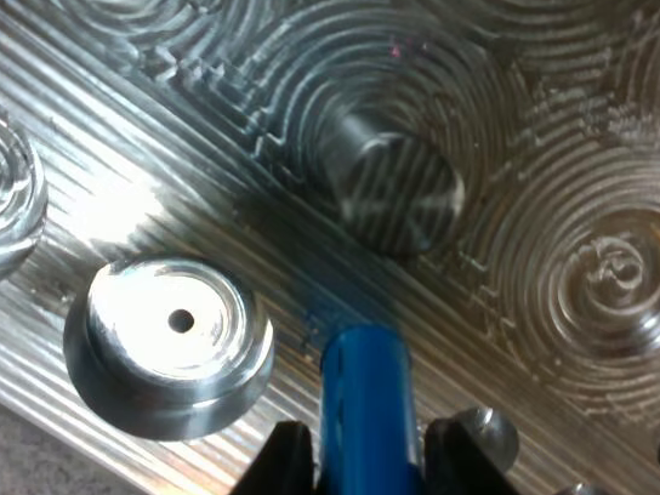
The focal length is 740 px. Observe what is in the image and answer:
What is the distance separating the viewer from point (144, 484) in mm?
156

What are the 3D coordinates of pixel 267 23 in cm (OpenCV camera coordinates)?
(-1.1, -4.0, 13.2)

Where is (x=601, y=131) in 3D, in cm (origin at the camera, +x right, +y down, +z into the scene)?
(5.2, -2.2, 14.2)

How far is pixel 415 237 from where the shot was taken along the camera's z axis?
0.10m

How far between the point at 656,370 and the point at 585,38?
2.79 inches

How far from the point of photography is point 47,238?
0.14 m

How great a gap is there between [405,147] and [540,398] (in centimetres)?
8.2

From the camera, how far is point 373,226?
0.10 meters

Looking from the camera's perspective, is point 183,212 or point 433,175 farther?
point 183,212

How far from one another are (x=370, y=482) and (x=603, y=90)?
0.09m

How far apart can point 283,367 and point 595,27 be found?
88mm

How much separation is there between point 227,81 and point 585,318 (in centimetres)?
8.6

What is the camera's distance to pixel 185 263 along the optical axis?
0.14 meters

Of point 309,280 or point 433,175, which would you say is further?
point 309,280

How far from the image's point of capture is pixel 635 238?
149mm

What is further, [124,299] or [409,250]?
[124,299]

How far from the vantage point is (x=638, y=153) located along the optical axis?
0.472ft

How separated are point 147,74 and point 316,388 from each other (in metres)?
0.07

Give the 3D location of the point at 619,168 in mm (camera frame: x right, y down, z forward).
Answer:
(56, -15, 144)

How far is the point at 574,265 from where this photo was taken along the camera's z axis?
14.9 centimetres

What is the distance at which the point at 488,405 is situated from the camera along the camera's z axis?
15.6 centimetres
